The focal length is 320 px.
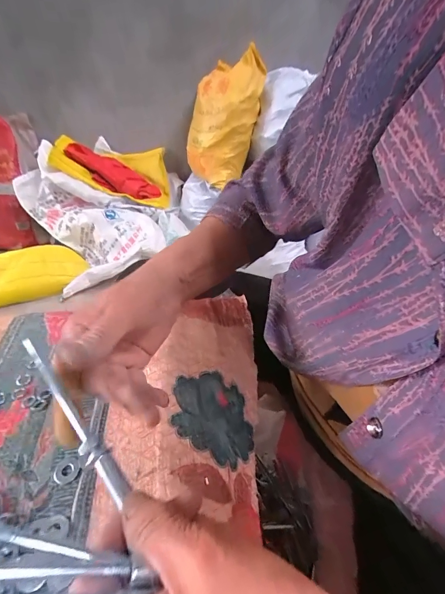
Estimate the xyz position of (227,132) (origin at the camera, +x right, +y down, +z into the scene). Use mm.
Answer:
(26, -781, 1519)

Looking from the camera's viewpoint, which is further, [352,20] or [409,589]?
[409,589]

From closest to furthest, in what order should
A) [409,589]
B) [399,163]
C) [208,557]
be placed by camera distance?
1. [208,557]
2. [399,163]
3. [409,589]

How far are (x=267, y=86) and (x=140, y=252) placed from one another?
3.398ft

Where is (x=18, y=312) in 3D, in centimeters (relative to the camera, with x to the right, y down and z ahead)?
(-86.3, 6.4, 135.4)

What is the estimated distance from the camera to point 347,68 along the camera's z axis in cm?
20.0

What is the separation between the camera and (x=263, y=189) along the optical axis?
1.230 ft

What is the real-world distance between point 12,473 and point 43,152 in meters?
1.64

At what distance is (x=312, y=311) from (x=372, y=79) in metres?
0.17

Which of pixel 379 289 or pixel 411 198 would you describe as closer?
pixel 411 198

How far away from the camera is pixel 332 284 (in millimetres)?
250

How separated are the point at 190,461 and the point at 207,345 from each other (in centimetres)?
13.8

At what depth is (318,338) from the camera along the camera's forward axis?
0.27 metres

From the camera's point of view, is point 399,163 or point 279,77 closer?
point 399,163

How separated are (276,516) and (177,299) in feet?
1.24

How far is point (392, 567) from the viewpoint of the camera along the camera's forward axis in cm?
29.9

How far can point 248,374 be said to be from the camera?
36.0cm

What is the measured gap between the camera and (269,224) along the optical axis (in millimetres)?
360

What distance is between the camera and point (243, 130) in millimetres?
1519

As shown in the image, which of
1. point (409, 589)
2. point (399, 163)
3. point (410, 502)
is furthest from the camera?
point (409, 589)

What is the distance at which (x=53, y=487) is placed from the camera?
0.792 ft

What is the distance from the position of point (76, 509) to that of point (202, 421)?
10.9 cm

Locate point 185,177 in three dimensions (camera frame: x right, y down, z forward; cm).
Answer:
(-26.3, -85.2, 227.6)
